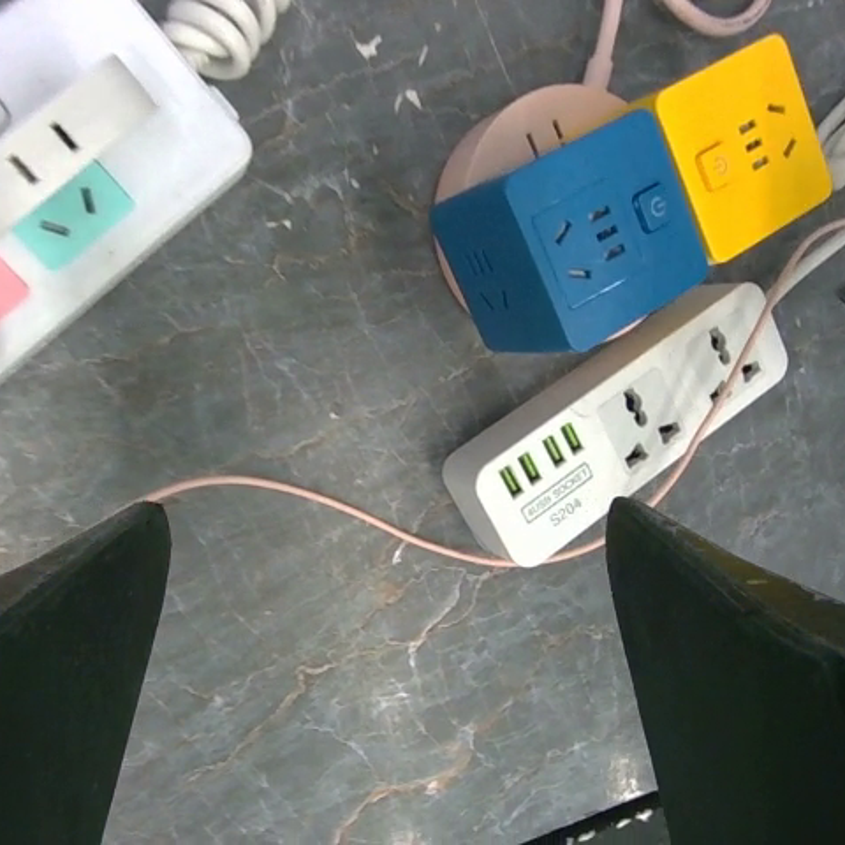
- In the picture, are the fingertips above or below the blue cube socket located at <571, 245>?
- below
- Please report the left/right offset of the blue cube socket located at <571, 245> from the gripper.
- right: 5.6 cm
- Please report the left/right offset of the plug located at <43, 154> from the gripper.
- left: 8.1 cm
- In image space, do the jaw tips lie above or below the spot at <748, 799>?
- above
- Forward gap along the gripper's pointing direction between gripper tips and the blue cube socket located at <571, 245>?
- 10.6 cm
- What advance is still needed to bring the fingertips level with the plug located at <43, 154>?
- 8.5 cm
